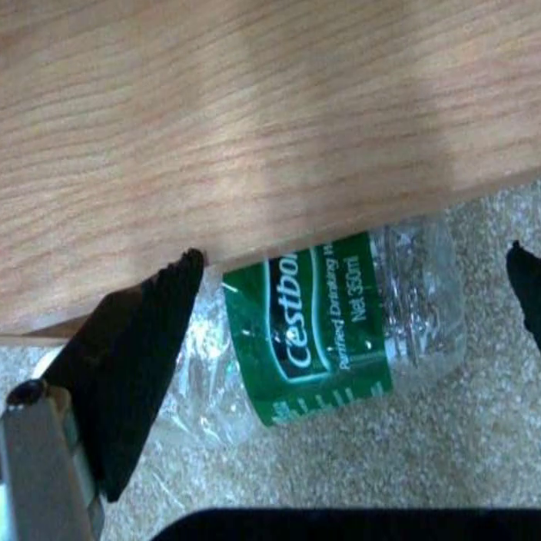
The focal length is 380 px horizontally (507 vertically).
Q: gripper aperture needed for the green label? Answer in a sentence.
A: From the image, the width of the green label is estimated at 55 millimetres.
Q: what depth is the green label at
Answer in a sentence.
A: The green label is at a depth of 131 millimetres.
